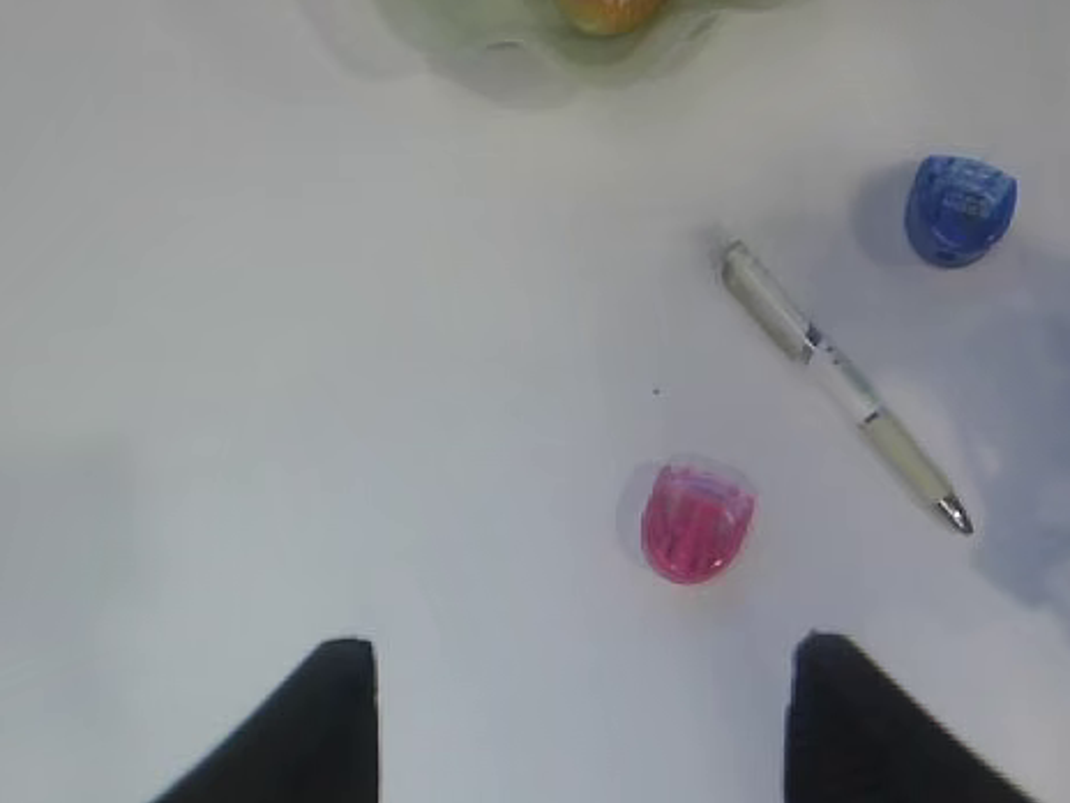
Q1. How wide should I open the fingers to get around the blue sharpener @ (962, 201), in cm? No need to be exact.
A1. 4 centimeters

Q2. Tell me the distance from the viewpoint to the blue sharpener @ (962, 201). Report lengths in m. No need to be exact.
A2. 0.43 meters

